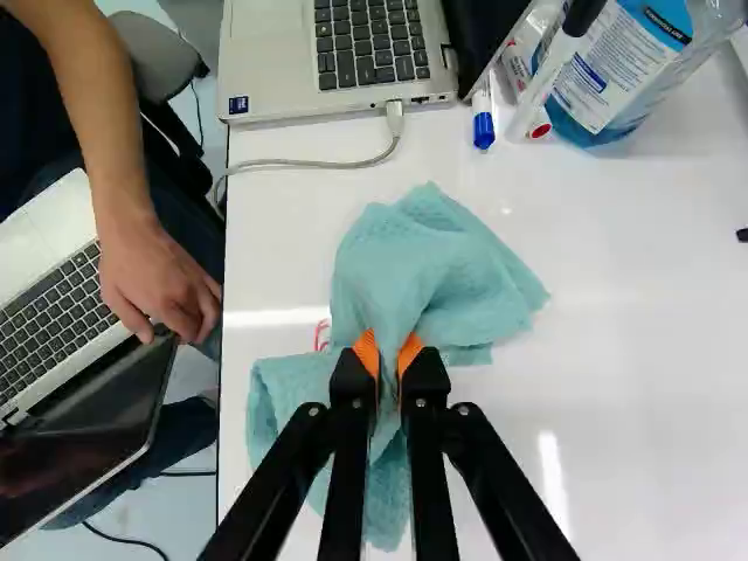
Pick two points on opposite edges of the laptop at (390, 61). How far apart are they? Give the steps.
Physical span ≈ 24.9 cm
Opposite edges: (220, 61), (494, 61)
Apparent span = 494 - 220 = 274 px
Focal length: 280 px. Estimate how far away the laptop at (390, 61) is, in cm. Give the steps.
Distance from the camera = focal length * physical span / apparent span = 280 * 24.9 / 274 = 25.4 cm
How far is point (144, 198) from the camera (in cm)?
30.0
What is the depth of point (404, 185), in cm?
24.5
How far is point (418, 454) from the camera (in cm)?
10.4
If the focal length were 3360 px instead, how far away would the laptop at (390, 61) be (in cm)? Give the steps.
Distance from the camera = focal length * physical span / apparent span = 3360 * 24.9 / 274 = 305.3 cm
